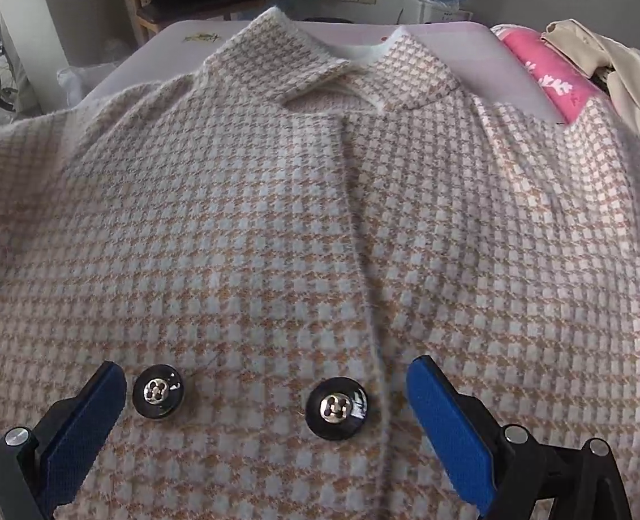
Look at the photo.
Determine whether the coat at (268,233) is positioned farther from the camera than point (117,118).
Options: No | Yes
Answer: No
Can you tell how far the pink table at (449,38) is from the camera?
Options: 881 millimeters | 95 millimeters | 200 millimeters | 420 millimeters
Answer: 420 millimeters
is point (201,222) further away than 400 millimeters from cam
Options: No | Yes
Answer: No
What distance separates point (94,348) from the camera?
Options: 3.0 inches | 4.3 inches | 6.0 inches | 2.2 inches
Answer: 6.0 inches
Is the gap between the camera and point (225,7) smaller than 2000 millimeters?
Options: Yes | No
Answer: Yes
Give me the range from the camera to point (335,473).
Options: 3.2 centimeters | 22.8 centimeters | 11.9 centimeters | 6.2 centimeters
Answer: 11.9 centimeters
